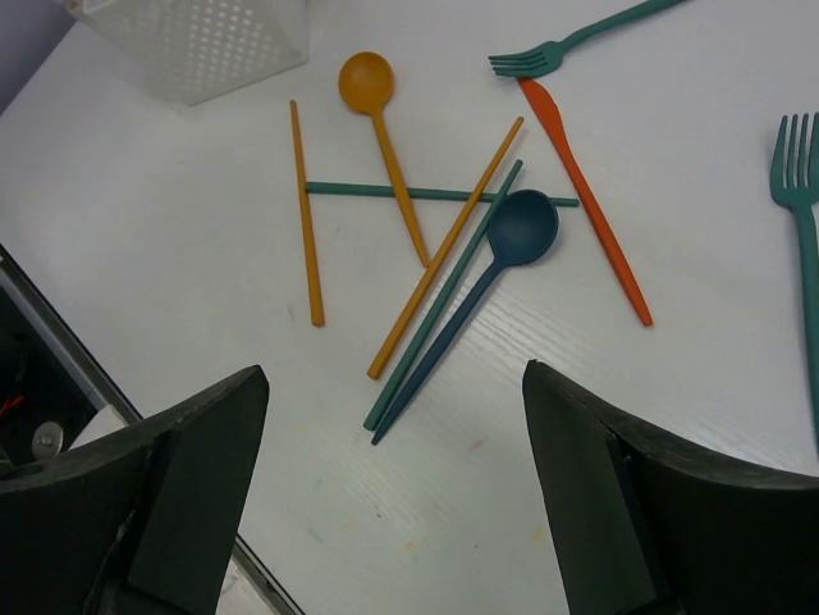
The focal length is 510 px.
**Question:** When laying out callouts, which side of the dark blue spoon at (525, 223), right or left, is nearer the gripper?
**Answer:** Left.

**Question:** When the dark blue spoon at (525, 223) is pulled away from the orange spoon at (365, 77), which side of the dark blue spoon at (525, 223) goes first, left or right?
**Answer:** Right.

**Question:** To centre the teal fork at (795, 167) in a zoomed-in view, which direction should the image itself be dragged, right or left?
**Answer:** Left.

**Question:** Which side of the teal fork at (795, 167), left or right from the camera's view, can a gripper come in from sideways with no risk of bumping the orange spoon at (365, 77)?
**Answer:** Right.

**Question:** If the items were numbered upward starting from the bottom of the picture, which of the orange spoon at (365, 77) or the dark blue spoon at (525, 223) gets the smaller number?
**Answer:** The dark blue spoon.

